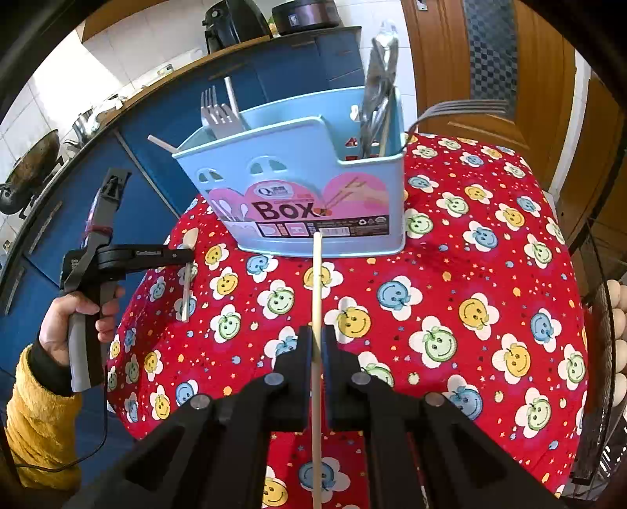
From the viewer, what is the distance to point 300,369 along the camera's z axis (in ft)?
0.286

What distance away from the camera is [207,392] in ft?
0.621

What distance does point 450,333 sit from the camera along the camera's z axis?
6.56 inches

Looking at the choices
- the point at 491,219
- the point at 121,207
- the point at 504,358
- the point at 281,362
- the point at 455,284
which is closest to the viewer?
the point at 281,362

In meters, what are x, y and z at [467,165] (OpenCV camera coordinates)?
(0.220, -0.154, 0.270)

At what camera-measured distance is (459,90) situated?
2.548 ft

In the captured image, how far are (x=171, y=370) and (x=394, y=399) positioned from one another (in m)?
0.241

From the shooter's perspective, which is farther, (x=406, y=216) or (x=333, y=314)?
(x=406, y=216)

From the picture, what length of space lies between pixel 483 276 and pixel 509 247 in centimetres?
5.4

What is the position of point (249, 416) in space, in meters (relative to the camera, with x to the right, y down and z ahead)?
(-0.019, 0.043, 0.060)

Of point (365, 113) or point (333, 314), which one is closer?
point (365, 113)

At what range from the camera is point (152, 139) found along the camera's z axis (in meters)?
0.152

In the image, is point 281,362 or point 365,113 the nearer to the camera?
point 281,362

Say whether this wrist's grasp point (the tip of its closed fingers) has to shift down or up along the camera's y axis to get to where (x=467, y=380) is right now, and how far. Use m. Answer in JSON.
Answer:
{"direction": "down", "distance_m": 0.045}

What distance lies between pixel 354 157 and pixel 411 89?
1.282m

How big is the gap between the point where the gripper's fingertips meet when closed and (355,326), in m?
0.073

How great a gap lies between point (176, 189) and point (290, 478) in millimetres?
695

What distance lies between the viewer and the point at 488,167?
25.7 cm

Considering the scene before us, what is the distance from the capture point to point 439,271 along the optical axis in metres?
0.198

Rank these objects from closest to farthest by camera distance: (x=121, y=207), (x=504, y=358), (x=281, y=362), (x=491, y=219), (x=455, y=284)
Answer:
(x=281, y=362)
(x=504, y=358)
(x=455, y=284)
(x=491, y=219)
(x=121, y=207)

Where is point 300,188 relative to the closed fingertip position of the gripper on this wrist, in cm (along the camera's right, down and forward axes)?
(-1.1, -9.8, 3.8)

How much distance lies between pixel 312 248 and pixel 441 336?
5.72 inches

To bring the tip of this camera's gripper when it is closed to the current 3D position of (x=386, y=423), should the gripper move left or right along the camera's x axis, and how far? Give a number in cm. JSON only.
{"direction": "right", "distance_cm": 2.0}

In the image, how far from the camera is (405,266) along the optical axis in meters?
0.211

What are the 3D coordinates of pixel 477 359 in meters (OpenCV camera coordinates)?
(0.127, 0.068, 0.147)

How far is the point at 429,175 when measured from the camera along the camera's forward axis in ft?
0.892

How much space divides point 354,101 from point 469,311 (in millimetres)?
196
